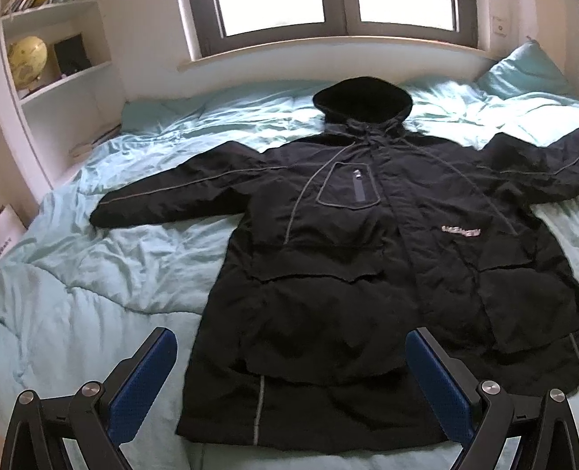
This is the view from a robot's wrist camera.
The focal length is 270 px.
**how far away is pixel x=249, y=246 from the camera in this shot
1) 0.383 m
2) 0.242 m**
1

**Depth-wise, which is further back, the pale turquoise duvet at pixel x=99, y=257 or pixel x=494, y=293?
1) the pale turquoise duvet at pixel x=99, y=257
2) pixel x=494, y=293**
1

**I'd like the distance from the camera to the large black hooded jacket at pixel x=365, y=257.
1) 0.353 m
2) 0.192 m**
1

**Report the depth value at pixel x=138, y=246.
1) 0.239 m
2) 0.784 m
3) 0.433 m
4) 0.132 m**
3

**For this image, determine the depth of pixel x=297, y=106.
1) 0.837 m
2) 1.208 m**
1

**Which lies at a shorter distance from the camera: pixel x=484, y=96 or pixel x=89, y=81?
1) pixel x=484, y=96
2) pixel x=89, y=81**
1

